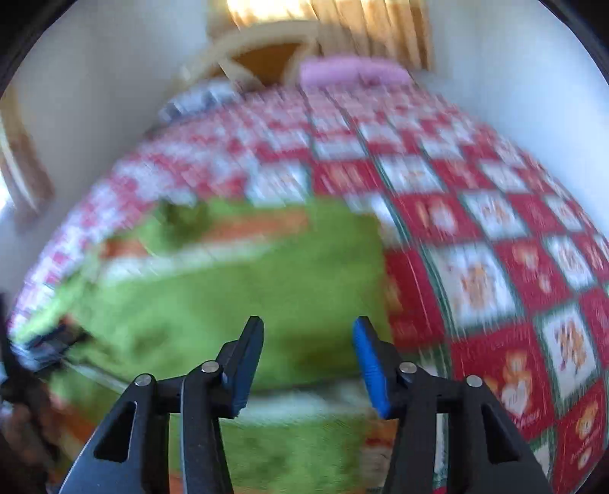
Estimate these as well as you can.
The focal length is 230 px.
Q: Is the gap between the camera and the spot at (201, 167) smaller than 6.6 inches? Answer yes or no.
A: No
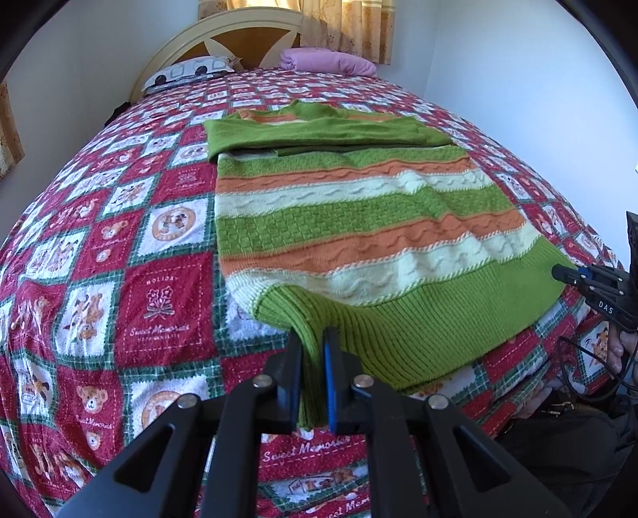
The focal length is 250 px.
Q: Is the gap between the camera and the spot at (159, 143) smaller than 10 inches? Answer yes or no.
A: No
